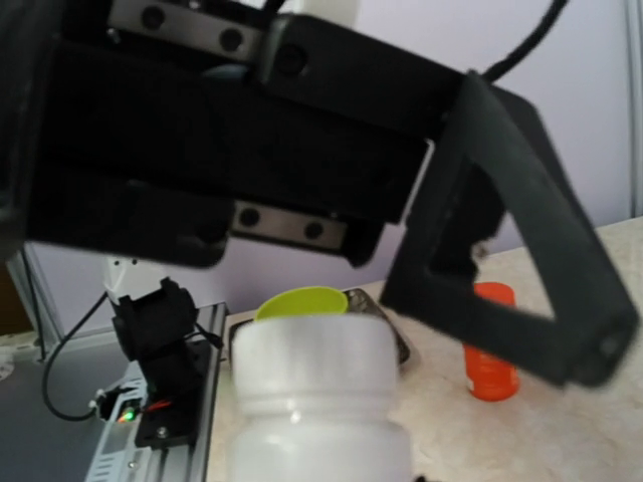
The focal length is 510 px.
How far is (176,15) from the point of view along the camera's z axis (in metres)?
0.113

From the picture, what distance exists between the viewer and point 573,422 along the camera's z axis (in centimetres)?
42.1

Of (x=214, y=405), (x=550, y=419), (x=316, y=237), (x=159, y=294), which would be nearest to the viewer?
(x=316, y=237)

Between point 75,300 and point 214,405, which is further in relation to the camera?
point 75,300

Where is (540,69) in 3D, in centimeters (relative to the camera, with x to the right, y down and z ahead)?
(34.6, -26.6, 73.4)

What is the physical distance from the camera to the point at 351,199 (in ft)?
0.455

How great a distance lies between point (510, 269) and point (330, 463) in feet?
2.293

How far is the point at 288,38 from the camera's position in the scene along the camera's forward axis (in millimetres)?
109

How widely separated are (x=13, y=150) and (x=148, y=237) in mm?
41

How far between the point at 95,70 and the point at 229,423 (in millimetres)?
485

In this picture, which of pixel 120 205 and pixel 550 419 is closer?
pixel 120 205

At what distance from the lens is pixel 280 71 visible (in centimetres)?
11.2

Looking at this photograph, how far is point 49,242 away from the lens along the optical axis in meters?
0.112

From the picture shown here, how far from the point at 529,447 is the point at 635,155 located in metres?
0.621

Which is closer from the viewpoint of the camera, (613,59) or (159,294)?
(159,294)

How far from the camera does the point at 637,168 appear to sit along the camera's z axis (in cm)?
79.7

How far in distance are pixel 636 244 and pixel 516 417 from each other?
41.4 cm

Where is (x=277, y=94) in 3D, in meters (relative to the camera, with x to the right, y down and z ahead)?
(-0.009, -0.033, 0.114)

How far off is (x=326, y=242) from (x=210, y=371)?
0.518m

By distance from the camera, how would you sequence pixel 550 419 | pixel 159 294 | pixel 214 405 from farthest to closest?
pixel 214 405
pixel 159 294
pixel 550 419

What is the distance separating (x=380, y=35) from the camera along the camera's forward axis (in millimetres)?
690

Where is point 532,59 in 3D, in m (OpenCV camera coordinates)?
(0.332, -0.279, 0.727)

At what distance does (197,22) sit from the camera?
116 millimetres
